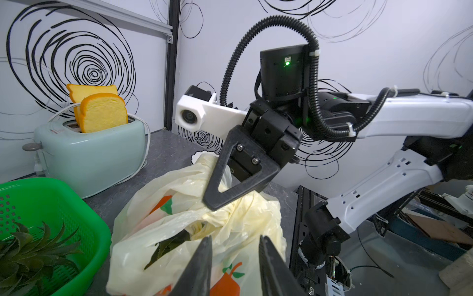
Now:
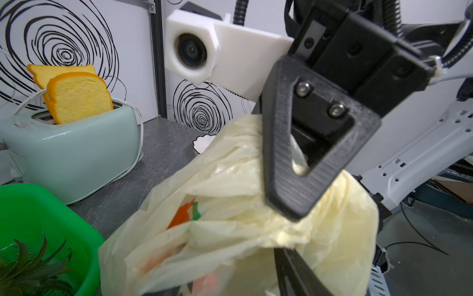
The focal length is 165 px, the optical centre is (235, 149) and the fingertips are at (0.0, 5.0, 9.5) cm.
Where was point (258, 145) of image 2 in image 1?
[209, 174]
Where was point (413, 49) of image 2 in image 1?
[295, 135]
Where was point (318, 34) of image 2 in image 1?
[254, 118]
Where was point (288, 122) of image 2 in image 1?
[224, 165]
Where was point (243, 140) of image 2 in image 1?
[204, 168]
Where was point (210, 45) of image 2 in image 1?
[198, 116]
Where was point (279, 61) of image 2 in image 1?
[231, 131]
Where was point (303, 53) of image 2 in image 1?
[249, 124]
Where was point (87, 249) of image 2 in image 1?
[95, 235]
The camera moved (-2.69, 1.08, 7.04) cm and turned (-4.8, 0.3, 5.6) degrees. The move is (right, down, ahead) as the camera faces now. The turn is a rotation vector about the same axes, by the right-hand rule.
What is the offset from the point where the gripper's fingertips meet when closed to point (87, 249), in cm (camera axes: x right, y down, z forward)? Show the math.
Same point in image 1: (95, 235)
Lens distortion: small
Corrected for the turn = (95, 235) rotated by (4.8, -0.3, -5.6) degrees = (107, 231)
Disparity in x = 107 - 87 = 20 px
Pixels from centre = 107 - 235 = -128 px
Depth = (focal length × move right - pixels from centre × move ahead) / disparity = (165 × (-2.69) - (-128) × 7.04) / 20 = (-443.85 - (-901.12)) / 20 = 457.27 / 20 = 22.9 cm
Right of the camera ≈ -20.6 cm
Down from the camera ≈ 13.0 cm
Offset = (right, down, depth) - fingertips = (-20.6, 13.0, 22.9) - (0.0, 5.0, 9.5) = (-20.6, 8.0, 13.4) cm
Between the fingers? no
